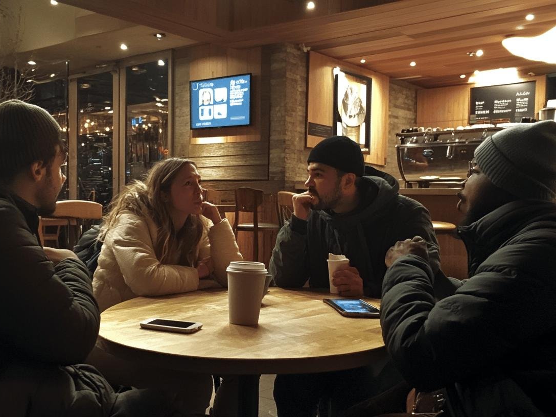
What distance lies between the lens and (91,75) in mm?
9314

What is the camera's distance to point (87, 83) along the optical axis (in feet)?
30.8

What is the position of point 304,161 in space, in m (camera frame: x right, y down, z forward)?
(0.36, -0.66, 7.75)

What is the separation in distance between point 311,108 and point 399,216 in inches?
218

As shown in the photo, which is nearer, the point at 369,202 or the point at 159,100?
the point at 369,202

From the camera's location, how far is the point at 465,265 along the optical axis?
4474 millimetres

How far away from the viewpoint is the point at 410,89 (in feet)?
33.1

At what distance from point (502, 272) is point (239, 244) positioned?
21.1ft

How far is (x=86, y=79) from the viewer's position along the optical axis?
30.8 ft

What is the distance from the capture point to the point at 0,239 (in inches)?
45.6

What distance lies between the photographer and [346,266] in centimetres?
213

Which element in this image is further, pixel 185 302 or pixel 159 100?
pixel 159 100

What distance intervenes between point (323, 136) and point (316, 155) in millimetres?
5353

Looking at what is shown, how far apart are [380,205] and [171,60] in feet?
21.6

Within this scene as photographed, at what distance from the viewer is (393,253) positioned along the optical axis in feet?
5.48

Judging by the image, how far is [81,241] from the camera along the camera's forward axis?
8.41ft

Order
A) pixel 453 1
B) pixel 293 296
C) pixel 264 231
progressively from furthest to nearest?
1. pixel 264 231
2. pixel 453 1
3. pixel 293 296

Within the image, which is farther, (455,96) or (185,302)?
(455,96)

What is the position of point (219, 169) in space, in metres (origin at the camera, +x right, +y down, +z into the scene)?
(-0.84, -0.56, 7.97)

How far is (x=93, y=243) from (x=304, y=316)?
1.22 metres

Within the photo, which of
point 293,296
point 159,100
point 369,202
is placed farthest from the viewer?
point 159,100

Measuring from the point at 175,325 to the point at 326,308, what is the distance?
1.84 feet

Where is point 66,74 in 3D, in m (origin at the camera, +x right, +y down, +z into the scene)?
(-3.48, -2.21, 9.04)
